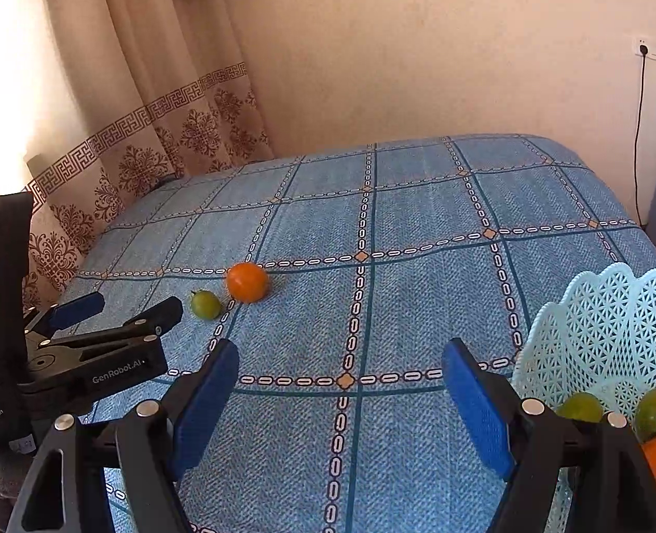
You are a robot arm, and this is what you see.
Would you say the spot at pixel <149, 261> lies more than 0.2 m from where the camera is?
Yes
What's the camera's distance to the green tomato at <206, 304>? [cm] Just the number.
28.7
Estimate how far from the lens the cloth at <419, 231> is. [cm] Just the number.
31.3
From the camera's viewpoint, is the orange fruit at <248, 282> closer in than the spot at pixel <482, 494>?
No
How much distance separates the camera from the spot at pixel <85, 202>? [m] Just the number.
0.494
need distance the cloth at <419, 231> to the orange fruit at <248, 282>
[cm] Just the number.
17.5
